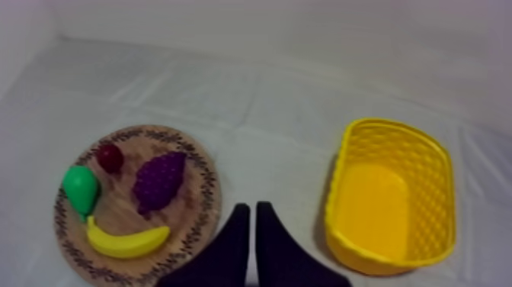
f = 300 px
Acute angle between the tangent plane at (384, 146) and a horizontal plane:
83 degrees
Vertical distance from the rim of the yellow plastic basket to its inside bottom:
10.6 cm
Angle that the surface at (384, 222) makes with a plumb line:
89 degrees
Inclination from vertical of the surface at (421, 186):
17 degrees
